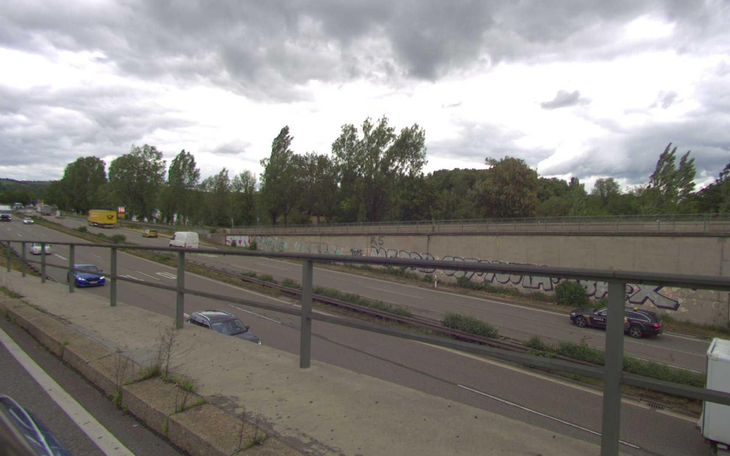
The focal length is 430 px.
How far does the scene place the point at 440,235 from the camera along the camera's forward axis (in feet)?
130

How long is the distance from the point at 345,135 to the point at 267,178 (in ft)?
49.9

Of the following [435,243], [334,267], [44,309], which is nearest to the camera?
[44,309]

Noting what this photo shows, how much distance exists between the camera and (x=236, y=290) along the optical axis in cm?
3458

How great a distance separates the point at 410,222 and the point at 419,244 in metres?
13.2

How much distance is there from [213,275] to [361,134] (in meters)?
36.7

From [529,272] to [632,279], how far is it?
722 centimetres

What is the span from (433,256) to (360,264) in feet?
32.4

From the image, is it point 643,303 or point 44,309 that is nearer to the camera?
point 44,309

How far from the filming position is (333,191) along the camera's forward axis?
7668 centimetres

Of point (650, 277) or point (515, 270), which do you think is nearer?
point (650, 277)

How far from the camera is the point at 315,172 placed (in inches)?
2477

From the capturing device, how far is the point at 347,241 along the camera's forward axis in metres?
48.7

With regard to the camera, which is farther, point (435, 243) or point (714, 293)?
point (435, 243)

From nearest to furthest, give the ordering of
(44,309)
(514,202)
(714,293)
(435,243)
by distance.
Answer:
(44,309)
(714,293)
(435,243)
(514,202)

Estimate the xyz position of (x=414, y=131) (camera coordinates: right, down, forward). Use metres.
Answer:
(7.62, -14.67, 66.46)

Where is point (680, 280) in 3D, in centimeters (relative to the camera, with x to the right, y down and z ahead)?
(2035, 330, 2722)

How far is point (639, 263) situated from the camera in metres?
28.8

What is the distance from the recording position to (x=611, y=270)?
29969 mm

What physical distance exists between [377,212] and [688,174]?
44503 millimetres

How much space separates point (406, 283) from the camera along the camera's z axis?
40305mm

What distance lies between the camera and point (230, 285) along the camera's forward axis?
1434 inches

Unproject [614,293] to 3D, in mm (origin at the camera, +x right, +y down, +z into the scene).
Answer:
(17557, 4470, 29866)
